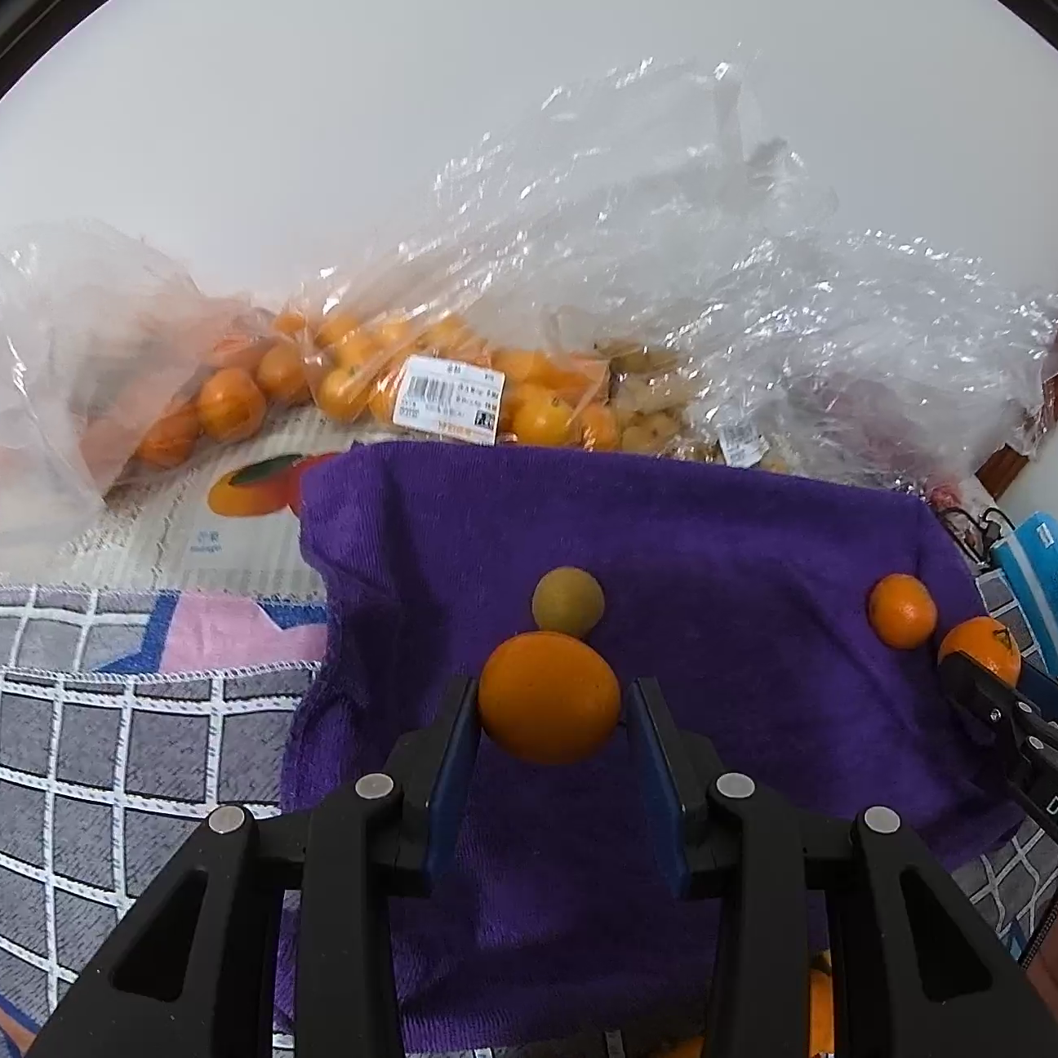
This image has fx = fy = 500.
Prompt: In a camera frame with z pointing forward, is the z-offset from the small orange near [549, 698] to the round orange near [232, 403] positive or negative?
Response: positive

Prompt: Would the left-right distance between the small orange near [549, 698] and the round orange near [232, 403] start shrinking if the small orange near [549, 698] rolled toward the right of the picture?
Response: no

Prompt: Suppose the round orange near [232, 403] and the small orange near [549, 698] swapped spots. In the image, which side of the small orange near [549, 698] would the round orange near [232, 403] then be on: left or right?
Response: right

Prompt: Suppose a lens blur is added that grows stronger with distance from the camera. Which of the round orange near [232, 403] or the small orange near [549, 698] would be more blurred?
Response: the round orange

